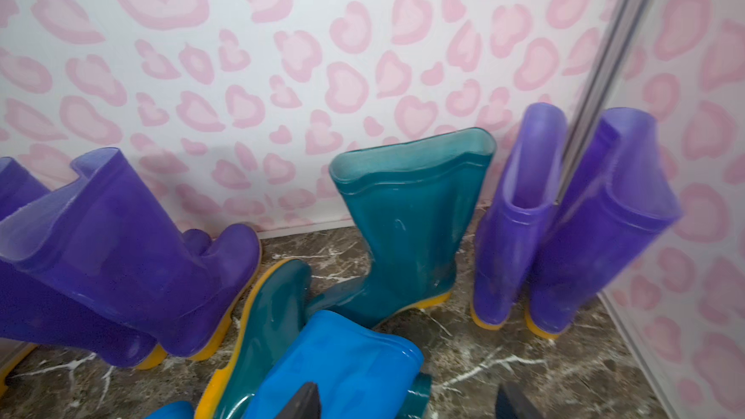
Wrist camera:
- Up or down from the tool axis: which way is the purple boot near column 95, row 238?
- Down
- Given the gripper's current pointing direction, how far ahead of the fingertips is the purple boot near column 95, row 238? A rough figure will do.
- Approximately 19cm
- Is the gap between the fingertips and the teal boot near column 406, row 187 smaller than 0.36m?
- Yes
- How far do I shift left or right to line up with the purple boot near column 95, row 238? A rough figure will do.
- Left 32cm
